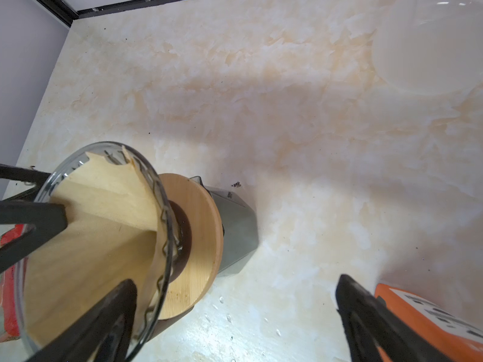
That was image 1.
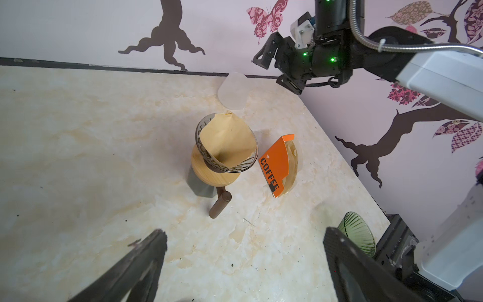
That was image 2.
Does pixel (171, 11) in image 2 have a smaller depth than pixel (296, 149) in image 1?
nope
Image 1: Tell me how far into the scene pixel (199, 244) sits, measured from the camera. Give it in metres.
approx. 0.146m
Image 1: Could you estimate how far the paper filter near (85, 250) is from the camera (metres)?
approx. 0.135m
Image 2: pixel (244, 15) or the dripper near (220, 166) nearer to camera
the dripper near (220, 166)
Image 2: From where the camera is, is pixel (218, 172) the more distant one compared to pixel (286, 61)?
nope
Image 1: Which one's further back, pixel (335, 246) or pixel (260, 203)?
pixel (260, 203)
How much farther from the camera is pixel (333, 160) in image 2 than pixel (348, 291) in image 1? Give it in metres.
0.571m
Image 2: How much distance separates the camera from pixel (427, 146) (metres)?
approx. 0.553m
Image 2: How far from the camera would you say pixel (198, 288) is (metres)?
approx. 0.293m
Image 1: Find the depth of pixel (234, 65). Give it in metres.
approx. 0.296m
